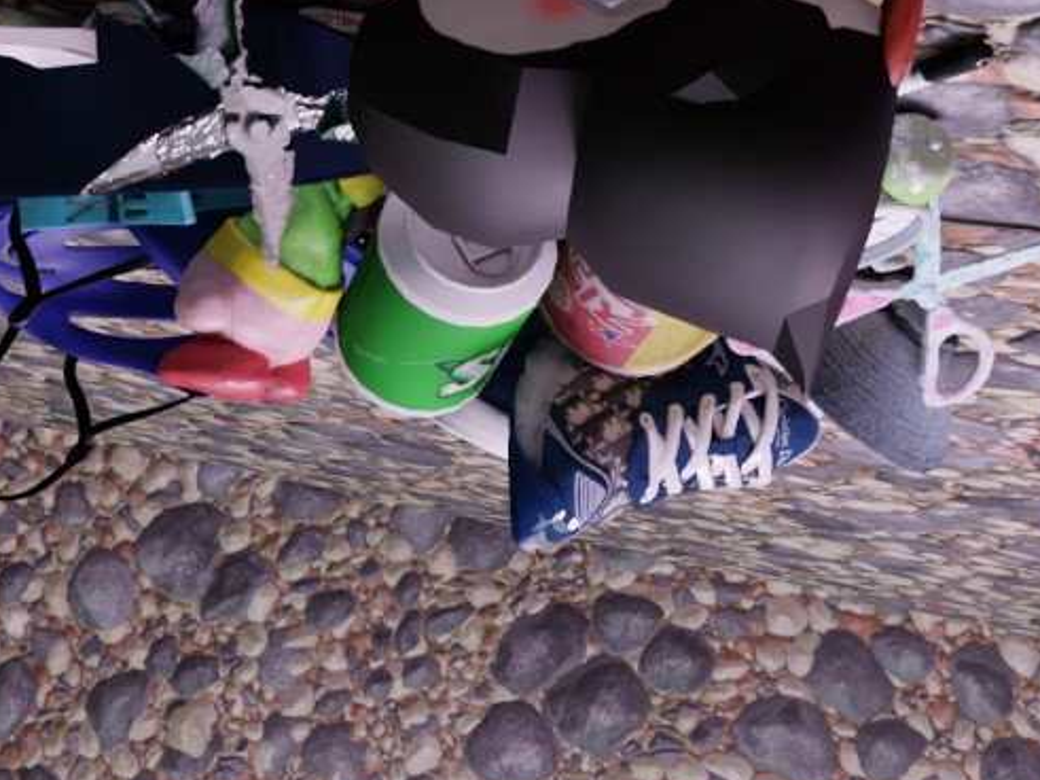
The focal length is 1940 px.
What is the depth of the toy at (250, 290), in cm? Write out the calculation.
Edge pixels: (304, 185), (222, 399)
Physical span ≈ 11.6 cm
Apparent span = sqrt((304 - 222)^2 + (399 - 185)^2) = 229 px
Distance from the camera = focal length * physical span / apparent span = 1940 * 11.6 / 229 = 98.3 cm
